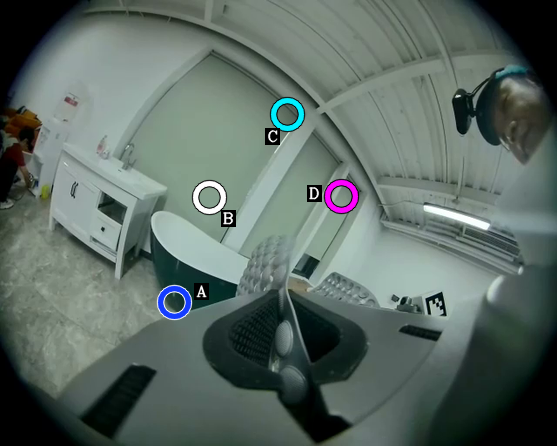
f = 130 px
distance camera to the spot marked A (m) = 0.79
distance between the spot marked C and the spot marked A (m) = 2.46
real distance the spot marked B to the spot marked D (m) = 2.20
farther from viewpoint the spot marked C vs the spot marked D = spot marked D
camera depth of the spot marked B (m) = 1.40
